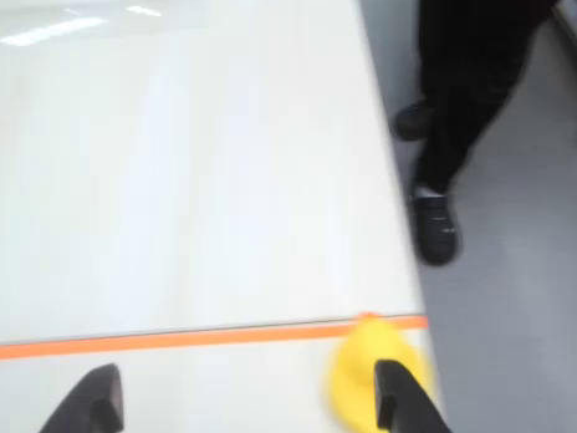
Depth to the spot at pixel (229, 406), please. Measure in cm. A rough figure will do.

25

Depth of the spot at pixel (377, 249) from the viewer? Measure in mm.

314

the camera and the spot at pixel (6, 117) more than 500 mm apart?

no

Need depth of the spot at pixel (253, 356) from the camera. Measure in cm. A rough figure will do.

27

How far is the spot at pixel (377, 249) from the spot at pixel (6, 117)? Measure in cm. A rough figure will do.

34

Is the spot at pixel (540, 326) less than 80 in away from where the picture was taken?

yes

